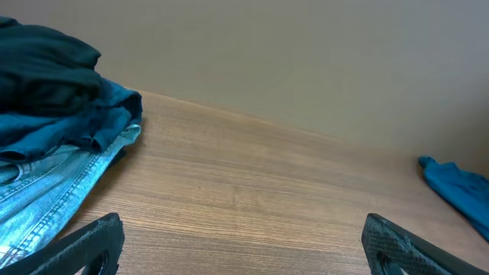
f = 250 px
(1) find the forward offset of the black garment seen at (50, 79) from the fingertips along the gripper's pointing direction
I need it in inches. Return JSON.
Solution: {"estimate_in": 7.0}
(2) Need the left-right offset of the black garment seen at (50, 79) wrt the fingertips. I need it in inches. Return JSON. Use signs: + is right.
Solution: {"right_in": -7.8}
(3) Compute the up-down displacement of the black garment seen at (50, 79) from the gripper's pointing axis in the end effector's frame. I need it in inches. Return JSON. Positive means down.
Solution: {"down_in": -0.6}
